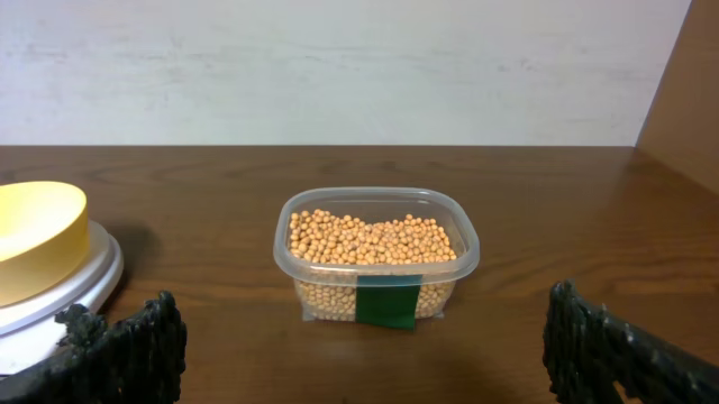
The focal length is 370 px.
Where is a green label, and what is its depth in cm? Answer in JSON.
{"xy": [385, 302], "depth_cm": 27.1}
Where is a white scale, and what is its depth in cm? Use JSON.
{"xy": [30, 331], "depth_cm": 25.8}
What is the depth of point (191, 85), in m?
0.554
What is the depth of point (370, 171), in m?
0.544
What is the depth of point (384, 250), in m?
0.298
